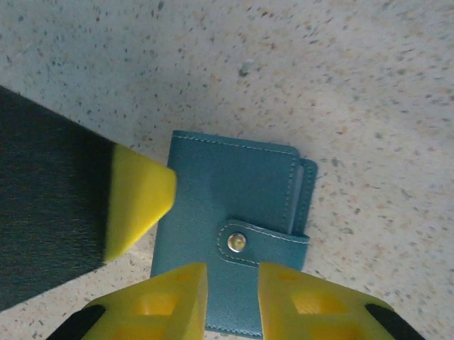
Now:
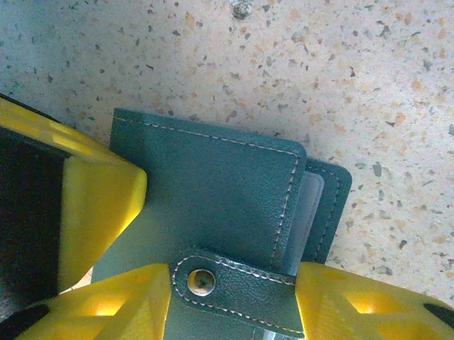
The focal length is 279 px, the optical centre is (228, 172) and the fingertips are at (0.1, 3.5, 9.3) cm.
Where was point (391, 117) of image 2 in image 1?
[339, 129]
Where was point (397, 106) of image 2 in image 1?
[342, 122]
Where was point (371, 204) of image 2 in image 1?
[333, 185]
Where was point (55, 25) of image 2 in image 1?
[130, 84]
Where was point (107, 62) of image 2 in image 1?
[162, 104]
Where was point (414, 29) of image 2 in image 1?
[346, 78]
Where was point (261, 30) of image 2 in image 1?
[256, 82]
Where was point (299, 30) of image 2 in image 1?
[279, 81]
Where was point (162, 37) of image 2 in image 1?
[196, 88]
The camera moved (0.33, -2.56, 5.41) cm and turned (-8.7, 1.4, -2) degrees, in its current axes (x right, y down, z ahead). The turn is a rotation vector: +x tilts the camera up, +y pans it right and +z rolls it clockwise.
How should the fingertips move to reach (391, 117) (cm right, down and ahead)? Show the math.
In image 1: (339, 129)
Lens distortion: small
With the camera's turn undone = (339, 129) rotated by (8.7, -1.4, 2) degrees = (337, 89)
Disparity in x = 337 - 391 = -54 px
Pixels from centre = 337 - 228 = 109 px
Depth = (focal length · move right - pixels from centre · move ahead) / disparity = (279 · 0.33 - 109 · 5.41) / (-54) = (92.07 - 589.69) / (-54) = -497.62 / (-54) = 9.2 cm
Right of the camera = (x - centre x) · depth / focal length = (391 - 228) · 9.2 / 279 = 5.4 cm
Down from the camera = (y - centre y) · depth / focal length = (117 - 172) · 9.2 / 279 = -1.8 cm
From the fingertips = (right, down, depth) - fingertips = (5.4, -1.8, 9.2) - (0.1, 3.5, 9.3) = (5.3, -5.3, -0.1) cm
If I closed now, would that point be between the fingertips? no
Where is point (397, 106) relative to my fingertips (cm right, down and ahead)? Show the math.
In image 1: (342, 122)
Lens distortion: small
With the camera's turn undone = (342, 122) rotated by (8.7, -1.4, 2) degrees = (341, 82)
Disparity in x = 341 - 397 = -56 px
Pixels from centre = 341 - 228 = 113 px
Depth = (focal length · move right - pixels from centre · move ahead) / disparity = (279 · 0.33 - 113 · 5.41) / (-56) = (92.07 - 611.33) / (-56) = -519.26 / (-56) = 9.3 cm
Right of the camera = (x - centre x) · depth / focal length = (397 - 228) · 9.3 / 279 = 5.6 cm
Down from the camera = (y - centre y) · depth / focal length = (106 - 172) · 9.3 / 279 = -2.2 cm
From the fingertips = (right, down, depth) - fingertips = (5.6, -2.2, 9.3) - (0.1, 3.5, 9.3) = (5.5, -5.7, 0.0) cm
If I closed now, would that point be between the fingertips? no
